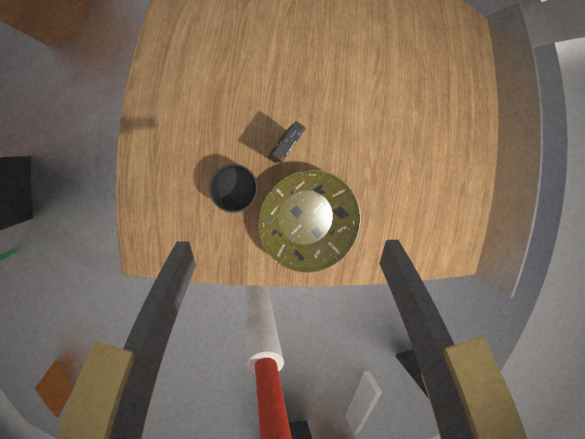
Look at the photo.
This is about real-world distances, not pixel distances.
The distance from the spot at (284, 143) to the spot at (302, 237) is 7.9 inches.
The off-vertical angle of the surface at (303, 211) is 90 deg.
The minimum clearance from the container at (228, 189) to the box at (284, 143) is 1.5 inches.
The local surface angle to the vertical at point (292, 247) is 44 deg.
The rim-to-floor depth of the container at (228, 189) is 2.4 inches.
